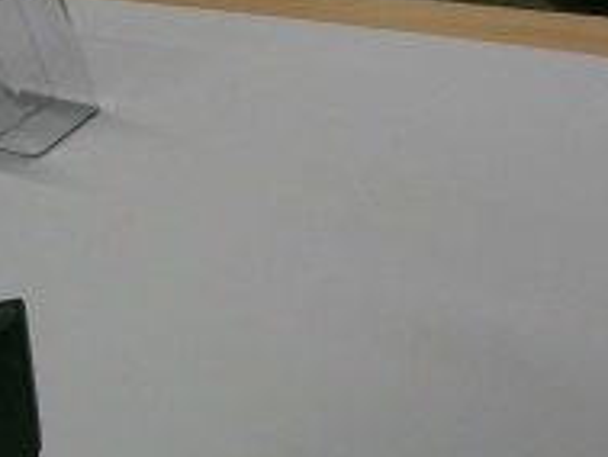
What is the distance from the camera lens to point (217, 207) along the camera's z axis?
0.338 metres

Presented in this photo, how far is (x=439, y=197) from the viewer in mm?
323

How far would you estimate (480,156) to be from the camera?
0.345 meters

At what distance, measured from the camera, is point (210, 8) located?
1.911ft

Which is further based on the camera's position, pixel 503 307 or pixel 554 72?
pixel 554 72

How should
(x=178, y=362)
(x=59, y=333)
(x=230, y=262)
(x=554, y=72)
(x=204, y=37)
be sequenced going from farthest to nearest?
(x=204, y=37), (x=554, y=72), (x=230, y=262), (x=59, y=333), (x=178, y=362)

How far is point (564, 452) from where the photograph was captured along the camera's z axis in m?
0.216

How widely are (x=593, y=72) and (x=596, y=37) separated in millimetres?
87

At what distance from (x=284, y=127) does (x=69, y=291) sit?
15.0 centimetres

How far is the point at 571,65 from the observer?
40.0cm

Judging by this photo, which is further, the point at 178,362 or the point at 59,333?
the point at 59,333

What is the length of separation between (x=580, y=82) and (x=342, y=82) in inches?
5.14

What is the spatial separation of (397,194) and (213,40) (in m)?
0.218

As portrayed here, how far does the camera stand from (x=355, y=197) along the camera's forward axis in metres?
0.331

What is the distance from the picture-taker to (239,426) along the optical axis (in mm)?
238

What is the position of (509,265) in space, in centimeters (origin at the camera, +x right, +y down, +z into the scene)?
(8.3, 1.5, 28.3)

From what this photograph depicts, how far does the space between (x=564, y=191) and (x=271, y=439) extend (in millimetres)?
176

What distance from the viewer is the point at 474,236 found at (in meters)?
0.300

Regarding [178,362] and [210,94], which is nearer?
[178,362]

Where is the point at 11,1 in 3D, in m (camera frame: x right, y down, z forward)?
(-0.147, -0.114, 0.356)

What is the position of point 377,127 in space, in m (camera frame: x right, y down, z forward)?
(0.039, -0.053, 0.376)

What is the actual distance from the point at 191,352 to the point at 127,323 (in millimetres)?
35

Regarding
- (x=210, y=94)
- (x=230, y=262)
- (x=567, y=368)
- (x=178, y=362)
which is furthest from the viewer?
(x=210, y=94)
